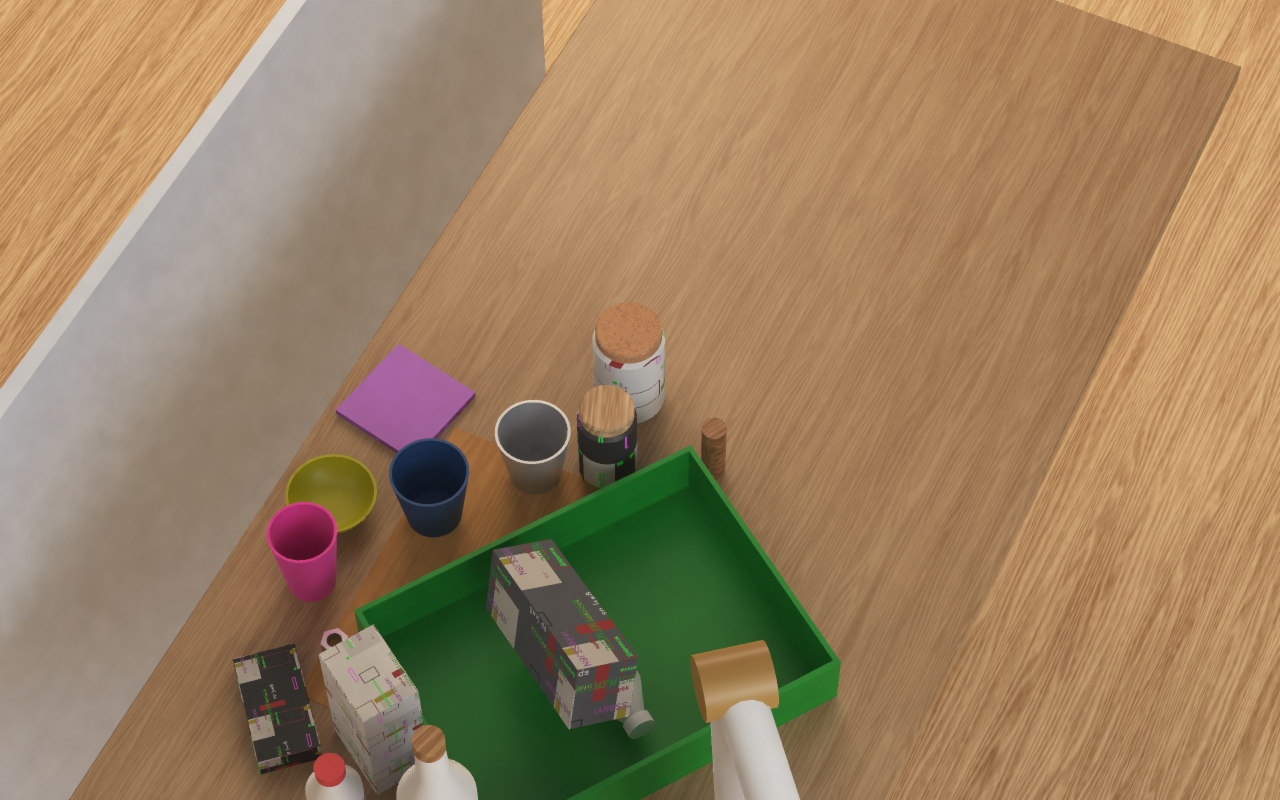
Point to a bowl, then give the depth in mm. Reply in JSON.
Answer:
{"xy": [335, 488], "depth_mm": 3050}

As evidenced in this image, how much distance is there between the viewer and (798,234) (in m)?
3.238

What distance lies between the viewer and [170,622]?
3.529 metres

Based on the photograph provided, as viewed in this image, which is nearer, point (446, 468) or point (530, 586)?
point (530, 586)

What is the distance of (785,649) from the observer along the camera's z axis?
294.0 cm

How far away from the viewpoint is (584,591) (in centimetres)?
281.4

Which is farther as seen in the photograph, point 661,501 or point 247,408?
point 247,408

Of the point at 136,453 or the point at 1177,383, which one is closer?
the point at 136,453

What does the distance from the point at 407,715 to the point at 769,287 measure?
0.723m

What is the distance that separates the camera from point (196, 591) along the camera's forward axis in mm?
3570

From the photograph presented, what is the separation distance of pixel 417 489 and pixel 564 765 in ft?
1.184

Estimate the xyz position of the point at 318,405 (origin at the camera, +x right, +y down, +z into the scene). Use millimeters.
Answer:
(-424, 7, 3720)

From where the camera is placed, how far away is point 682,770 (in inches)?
112.21

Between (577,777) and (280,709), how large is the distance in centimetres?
31.2

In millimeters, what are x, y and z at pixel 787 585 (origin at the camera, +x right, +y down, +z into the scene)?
(152, 191, 2899)

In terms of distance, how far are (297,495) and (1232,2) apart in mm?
1975

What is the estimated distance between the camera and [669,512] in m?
3.031

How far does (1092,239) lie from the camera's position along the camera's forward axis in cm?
323.2
